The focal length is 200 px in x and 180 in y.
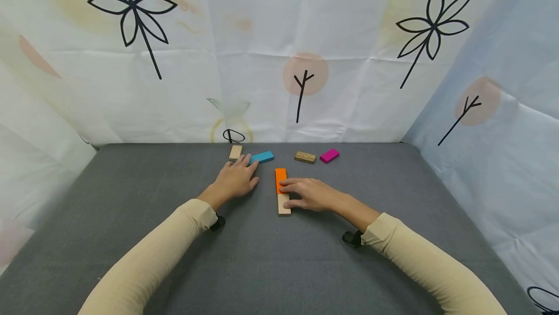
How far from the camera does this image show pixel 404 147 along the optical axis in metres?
0.699

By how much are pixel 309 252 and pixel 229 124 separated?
1.402 feet

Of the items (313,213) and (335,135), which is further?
(335,135)

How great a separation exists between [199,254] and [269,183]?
23.7 centimetres

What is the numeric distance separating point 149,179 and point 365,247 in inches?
22.35

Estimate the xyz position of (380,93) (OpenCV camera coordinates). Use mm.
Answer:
(271, -191, 557)

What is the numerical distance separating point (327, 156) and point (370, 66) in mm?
284

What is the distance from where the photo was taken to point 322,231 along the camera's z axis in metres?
0.472

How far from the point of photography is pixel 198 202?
36.5 cm

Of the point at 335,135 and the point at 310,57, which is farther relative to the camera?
the point at 335,135

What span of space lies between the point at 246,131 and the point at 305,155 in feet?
0.654

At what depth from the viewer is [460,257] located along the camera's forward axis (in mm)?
446

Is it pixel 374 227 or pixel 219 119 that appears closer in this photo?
pixel 374 227

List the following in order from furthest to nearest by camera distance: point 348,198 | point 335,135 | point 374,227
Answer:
point 335,135, point 348,198, point 374,227

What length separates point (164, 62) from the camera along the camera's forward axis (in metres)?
0.449

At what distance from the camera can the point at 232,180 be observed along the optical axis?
17.61 inches

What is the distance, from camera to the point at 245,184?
468mm

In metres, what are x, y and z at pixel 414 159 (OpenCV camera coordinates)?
(0.422, 0.010, 0.647)

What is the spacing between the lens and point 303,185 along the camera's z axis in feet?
1.470

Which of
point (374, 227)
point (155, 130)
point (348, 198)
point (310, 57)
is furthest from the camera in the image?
point (155, 130)

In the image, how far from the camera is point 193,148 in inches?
25.02

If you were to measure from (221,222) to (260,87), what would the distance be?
0.369 meters

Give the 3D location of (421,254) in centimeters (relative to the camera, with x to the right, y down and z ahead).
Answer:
(21.2, 16.4, 30.9)
